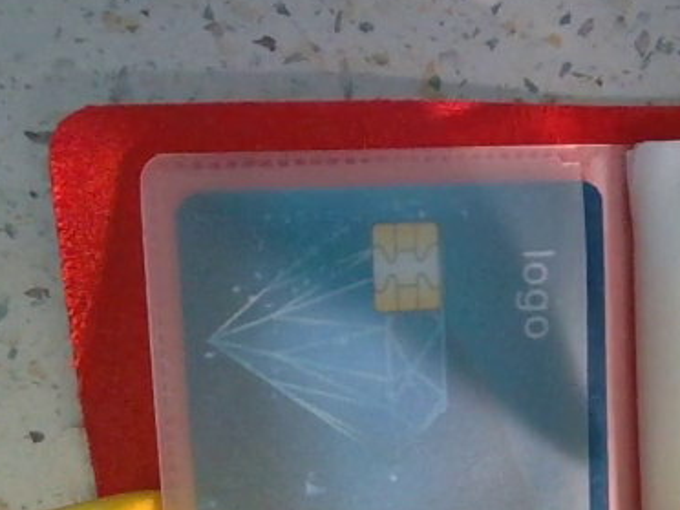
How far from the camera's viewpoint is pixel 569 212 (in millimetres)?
90

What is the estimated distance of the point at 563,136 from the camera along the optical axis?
9.5cm

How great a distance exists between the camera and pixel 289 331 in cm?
8.7

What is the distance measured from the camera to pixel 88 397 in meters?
0.093

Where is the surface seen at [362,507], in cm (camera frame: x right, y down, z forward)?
(0.3, 3.2, 8.9)

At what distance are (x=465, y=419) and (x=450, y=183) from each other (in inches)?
1.18

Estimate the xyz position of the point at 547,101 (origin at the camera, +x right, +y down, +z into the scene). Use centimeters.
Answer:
(3.0, -2.2, 10.0)

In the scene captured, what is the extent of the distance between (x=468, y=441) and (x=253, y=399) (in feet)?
0.090

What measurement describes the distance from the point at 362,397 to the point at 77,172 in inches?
1.76

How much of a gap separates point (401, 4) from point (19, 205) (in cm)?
5.6

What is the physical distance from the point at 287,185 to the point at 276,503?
3.9cm

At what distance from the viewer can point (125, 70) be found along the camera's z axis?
0.095m

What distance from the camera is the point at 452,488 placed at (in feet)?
0.293

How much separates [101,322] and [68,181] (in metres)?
0.018

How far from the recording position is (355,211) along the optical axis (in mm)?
88

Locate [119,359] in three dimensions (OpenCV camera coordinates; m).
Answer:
(-0.027, 0.013, 0.092)

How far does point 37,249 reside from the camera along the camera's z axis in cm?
9.4

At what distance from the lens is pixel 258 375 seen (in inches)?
3.44
